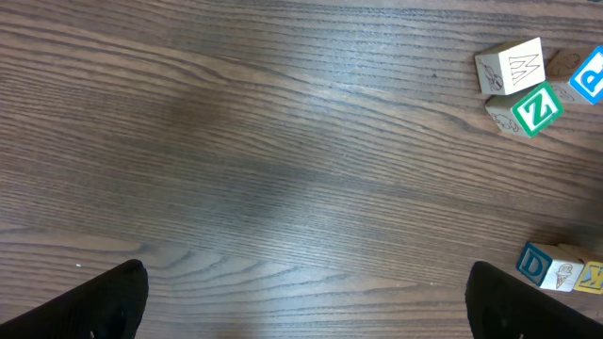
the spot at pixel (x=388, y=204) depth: 264 millimeters.
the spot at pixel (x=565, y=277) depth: 261 millimeters.
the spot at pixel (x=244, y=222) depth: 261 millimeters.
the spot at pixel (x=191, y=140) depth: 238 millimeters.
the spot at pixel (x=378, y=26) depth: 223 millimeters.
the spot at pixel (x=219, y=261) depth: 270 millimeters.
